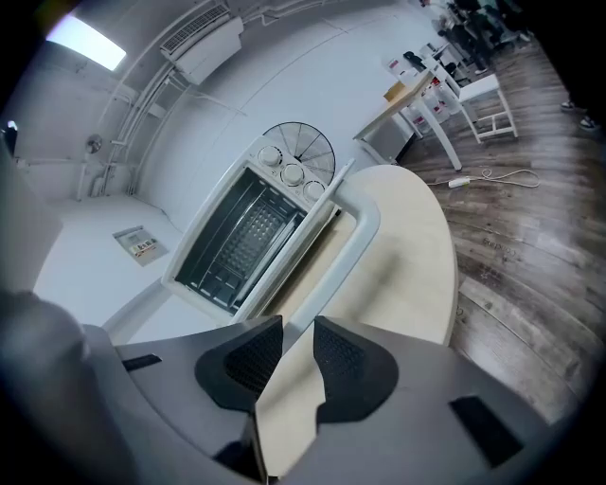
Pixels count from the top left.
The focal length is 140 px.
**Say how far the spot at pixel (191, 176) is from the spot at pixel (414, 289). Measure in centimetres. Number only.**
227

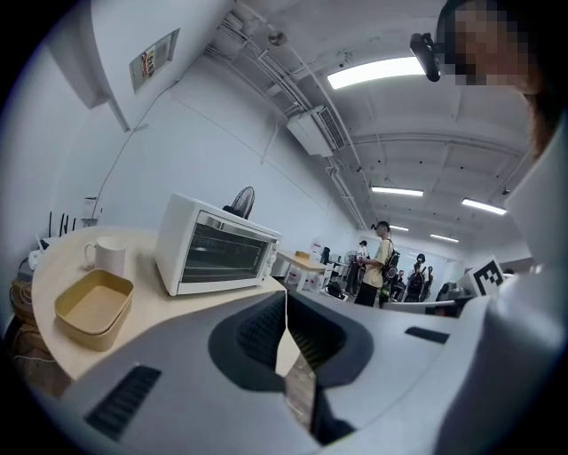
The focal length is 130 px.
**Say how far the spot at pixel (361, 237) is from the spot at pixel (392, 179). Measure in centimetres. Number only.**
270

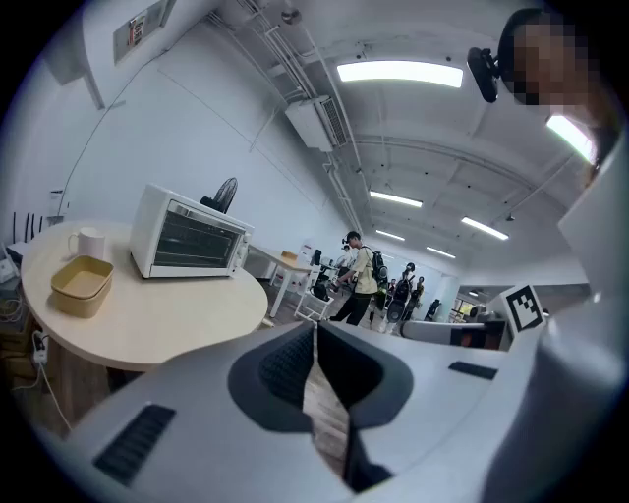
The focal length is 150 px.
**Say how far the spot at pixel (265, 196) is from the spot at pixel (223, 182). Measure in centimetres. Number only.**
78

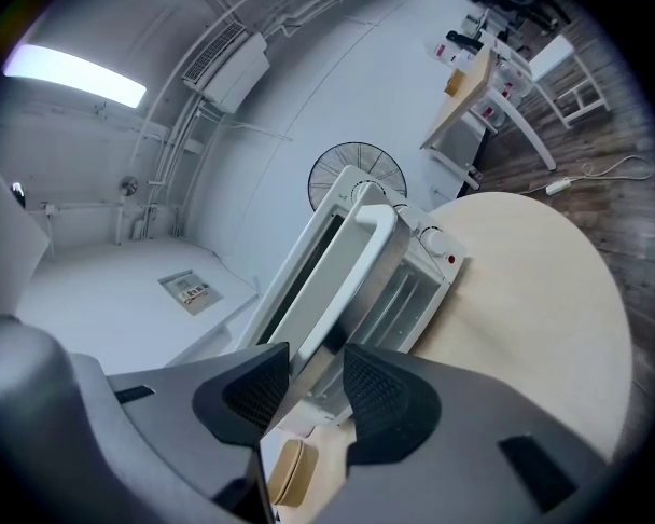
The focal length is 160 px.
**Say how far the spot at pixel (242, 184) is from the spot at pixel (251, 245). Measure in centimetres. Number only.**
75

